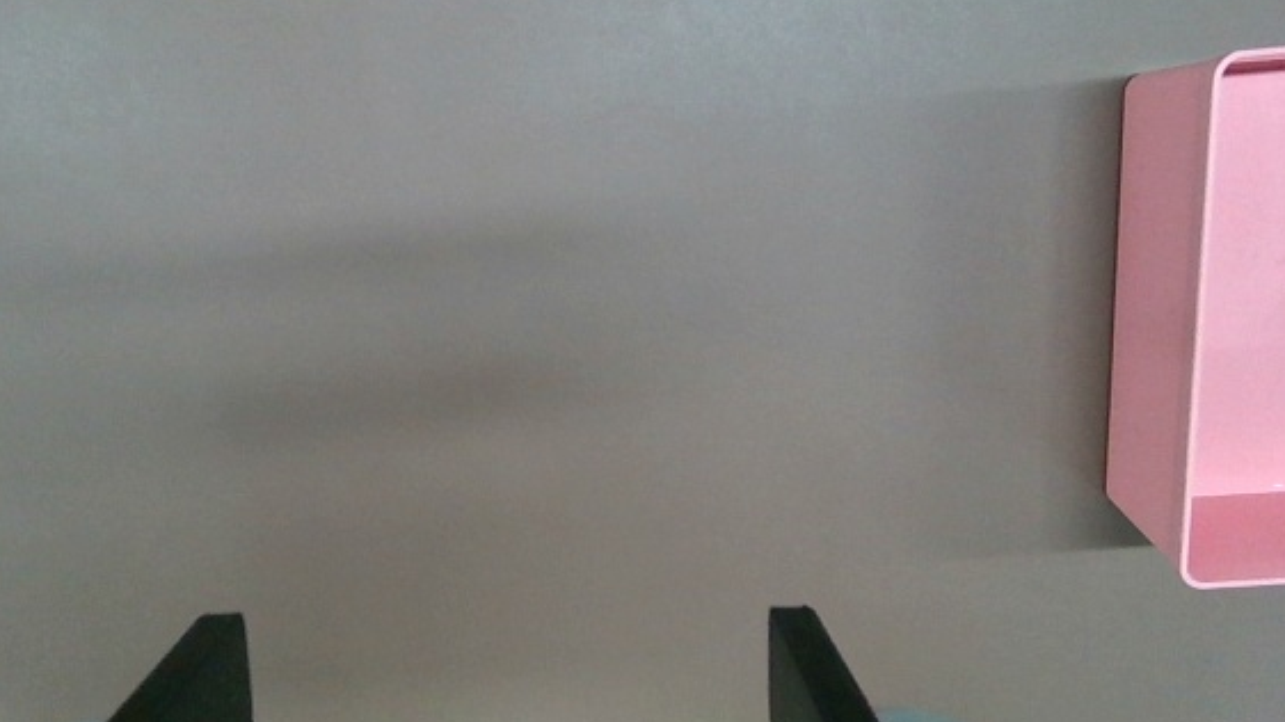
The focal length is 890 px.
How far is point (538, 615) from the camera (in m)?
0.671
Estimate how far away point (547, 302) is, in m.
0.616
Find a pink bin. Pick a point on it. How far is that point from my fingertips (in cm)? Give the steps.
Where the fingertips would meet: at (512, 622), depth ≈ 16.4 cm
Pink bin: at (1233, 314), depth ≈ 59.6 cm
Ahead = object depth - fingertip depth = 59.6 - 16.4 = 43.2 cm
Right of the fingertips ≈ 46.2 cm
Down from the fingertips ≈ -5.1 cm
Straight-line distance = √(ahead² + right² + down²) = √(43.2² + 46.2² + (-5.1)²) = 63.5 cm
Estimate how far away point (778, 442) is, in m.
0.633
